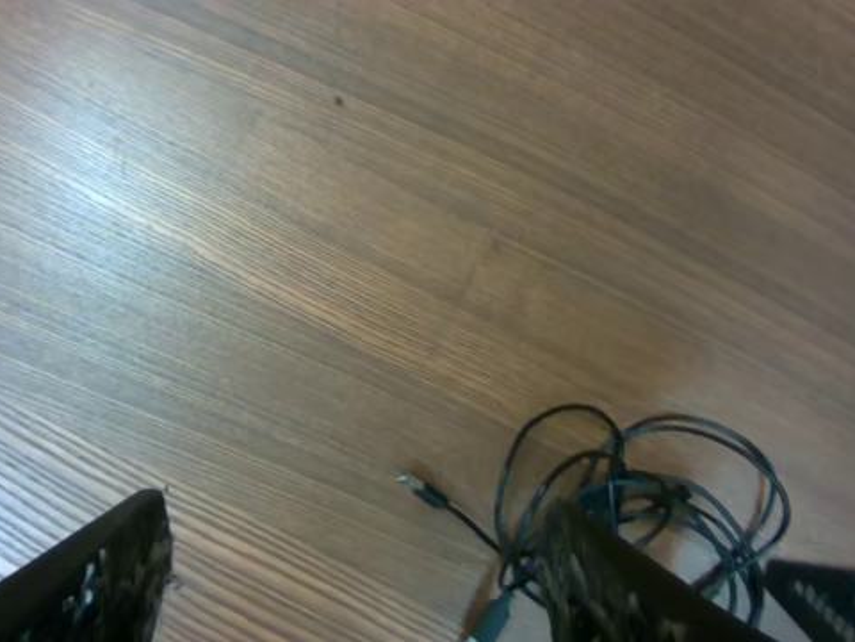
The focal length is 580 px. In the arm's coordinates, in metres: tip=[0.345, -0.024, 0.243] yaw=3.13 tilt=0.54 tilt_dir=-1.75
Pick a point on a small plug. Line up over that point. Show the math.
Small plug: pixel (435, 498)
Where the gripper would land: (317, 411)
Gap right in the picture ≈ 0.074 m
Gap up in the picture ≈ -0.053 m
Picture right, in the arm's axes = (cos(yaw), sin(yaw)) = (cos(3.13), sin(3.13)) = (-1.000, 0.012)
Picture up, in the arm's axes = (-sin(yaw), cos(yaw)) = (-0.012, -1.000)
Move = gap right × picture right + gap up × picture up = 0.074 × (-1.000, 0.012) + (-0.053) × (-0.012, -1.000) = (-0.073, 0.054) m
Goal = tip + move = (0.345, -0.024) + (-0.073, 0.054) = (0.272, 0.030) m
Distance to move = √((-0.073)² + 0.054²) = 0.091 m
Already lined up (within 0.02 m)? 0.091 ≥ 0.02, so no
